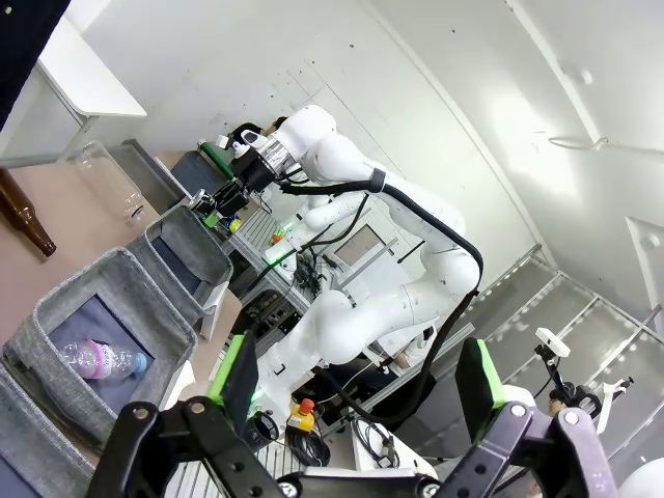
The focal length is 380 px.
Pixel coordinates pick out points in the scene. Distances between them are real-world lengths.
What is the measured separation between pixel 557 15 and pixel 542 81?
555 millimetres

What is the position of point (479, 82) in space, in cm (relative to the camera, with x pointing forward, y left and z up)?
(264.3, -118.3, 138.0)

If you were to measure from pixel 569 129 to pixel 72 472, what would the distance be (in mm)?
2778

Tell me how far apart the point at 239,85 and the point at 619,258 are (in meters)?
3.405

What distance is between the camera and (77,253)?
0.606 meters

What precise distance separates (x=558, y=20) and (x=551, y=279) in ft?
8.180

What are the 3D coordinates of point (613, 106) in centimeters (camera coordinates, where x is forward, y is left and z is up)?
(155.4, -156.3, 82.4)

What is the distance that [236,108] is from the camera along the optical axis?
3.007m

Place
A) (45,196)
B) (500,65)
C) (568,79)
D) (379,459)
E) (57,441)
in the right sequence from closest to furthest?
(57,441)
(45,196)
(379,459)
(568,79)
(500,65)

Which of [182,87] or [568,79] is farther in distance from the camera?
[182,87]

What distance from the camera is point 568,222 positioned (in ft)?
9.159

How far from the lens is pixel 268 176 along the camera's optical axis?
2.530 ft

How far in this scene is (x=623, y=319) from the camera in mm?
2286

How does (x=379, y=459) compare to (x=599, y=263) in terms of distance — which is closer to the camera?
(x=379, y=459)

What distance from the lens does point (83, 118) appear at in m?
1.108

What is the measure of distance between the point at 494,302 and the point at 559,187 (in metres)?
1.382

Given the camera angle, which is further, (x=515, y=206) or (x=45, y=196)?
(x=515, y=206)

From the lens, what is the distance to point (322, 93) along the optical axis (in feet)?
10.012

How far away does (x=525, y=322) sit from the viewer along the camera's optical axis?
3.059 meters

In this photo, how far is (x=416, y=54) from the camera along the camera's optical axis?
10.233 feet

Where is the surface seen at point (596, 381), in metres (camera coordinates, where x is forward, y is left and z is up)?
(2.068, -1.843, -0.884)

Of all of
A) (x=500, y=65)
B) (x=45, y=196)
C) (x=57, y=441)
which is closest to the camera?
(x=57, y=441)

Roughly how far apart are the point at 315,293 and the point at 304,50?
2.115 meters
